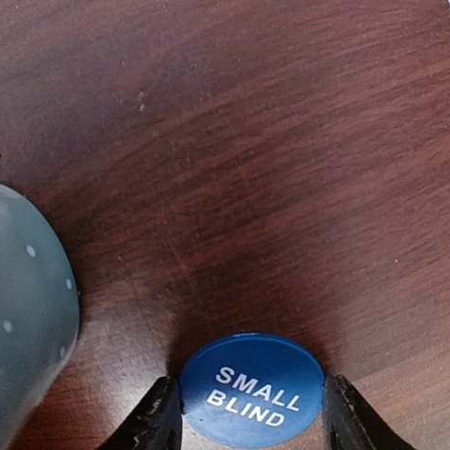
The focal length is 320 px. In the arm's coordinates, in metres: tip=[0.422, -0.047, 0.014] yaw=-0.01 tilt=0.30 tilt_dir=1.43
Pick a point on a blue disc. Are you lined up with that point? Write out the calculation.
Blue disc: at (252, 388)
Spot straight below the gripper: (252, 393)
Error right in the picture ~ 0.000 m
Error up in the picture ~ 0.005 m
Picture right, in the arm's axes = (cos(yaw), sin(yaw)) = (cos(-0.01), sin(-0.01)) = (1.000, -0.010)
Picture up, in the arm's axes = (-sin(yaw), cos(yaw)) = (0.010, 1.000)
Move = error right * picture right + error up * picture up = 0.000 * (1.000, -0.010) + 0.005 * (0.010, 1.000) = (0.000, 0.005) m
Goal = tip + move = (0.422, -0.047) + (0.000, 0.005) = (0.422, -0.042) m
Distance to move = sqrt(0.000**2 + 0.005**2) = 0.005 m
Lined up (within 0.02 m)? 0.005 < 0.02, so yes
